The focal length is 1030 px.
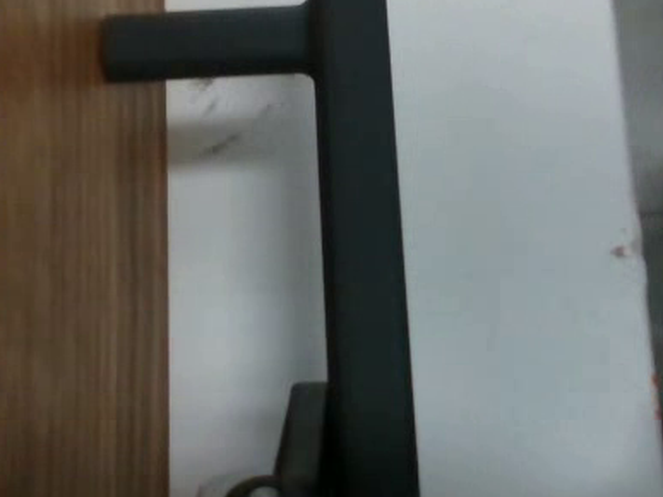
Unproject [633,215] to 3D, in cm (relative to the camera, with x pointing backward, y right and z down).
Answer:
(-25.0, 7.4, -0.8)

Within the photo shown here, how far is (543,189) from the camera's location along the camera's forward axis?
25.3 centimetres

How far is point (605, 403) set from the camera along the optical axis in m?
0.237

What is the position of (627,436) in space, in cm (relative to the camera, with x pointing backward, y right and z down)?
(-23.4, 6.8, 4.3)

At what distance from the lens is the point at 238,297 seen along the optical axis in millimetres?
253

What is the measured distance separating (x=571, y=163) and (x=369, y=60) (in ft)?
0.289

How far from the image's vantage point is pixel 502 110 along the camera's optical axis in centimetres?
26.0

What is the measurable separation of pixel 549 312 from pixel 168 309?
92 mm

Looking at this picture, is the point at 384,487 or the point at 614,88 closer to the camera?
the point at 384,487

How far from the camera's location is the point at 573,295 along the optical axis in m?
0.245

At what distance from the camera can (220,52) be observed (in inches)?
7.58

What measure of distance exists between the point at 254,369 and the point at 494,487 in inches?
2.47

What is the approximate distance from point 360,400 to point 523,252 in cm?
9.5

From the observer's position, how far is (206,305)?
0.253 m

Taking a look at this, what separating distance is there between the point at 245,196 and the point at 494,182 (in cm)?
6.2

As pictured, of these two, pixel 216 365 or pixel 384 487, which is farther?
pixel 216 365

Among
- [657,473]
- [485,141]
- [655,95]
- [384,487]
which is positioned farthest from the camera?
[655,95]

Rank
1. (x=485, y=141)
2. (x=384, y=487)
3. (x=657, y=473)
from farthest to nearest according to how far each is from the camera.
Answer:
(x=485, y=141), (x=657, y=473), (x=384, y=487)

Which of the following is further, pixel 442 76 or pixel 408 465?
pixel 442 76

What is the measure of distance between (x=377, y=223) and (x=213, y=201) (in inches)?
3.67

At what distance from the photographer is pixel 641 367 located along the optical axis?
0.781 feet

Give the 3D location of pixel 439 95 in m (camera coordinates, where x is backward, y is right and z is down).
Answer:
(-0.262, 0.027, -0.039)

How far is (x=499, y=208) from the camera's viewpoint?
0.828ft
